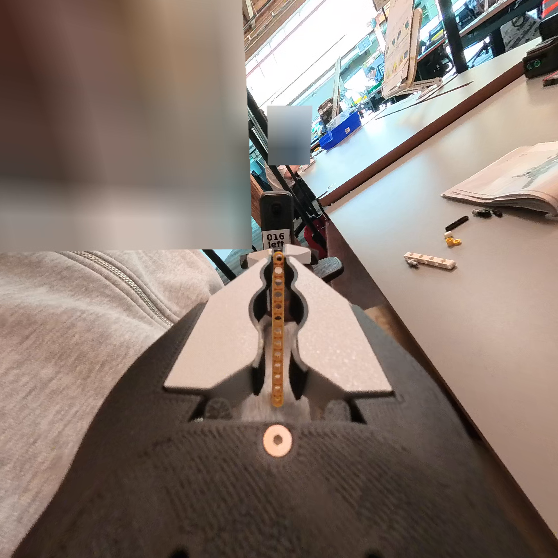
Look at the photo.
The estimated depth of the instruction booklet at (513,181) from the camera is 12.2 in.
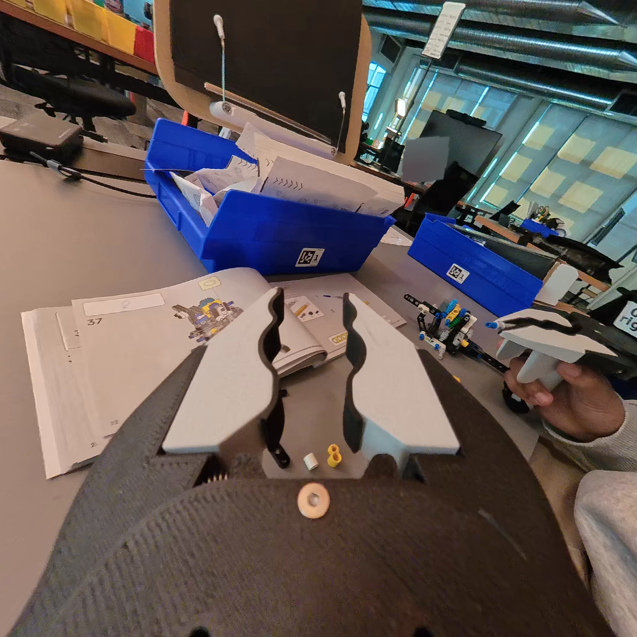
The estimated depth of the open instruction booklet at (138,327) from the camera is 8.1 in.
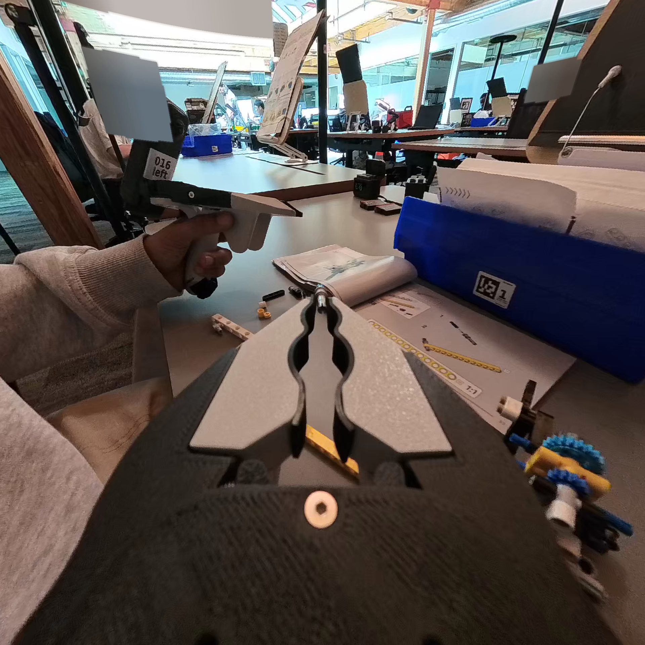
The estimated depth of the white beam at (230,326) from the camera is 11.4 in.
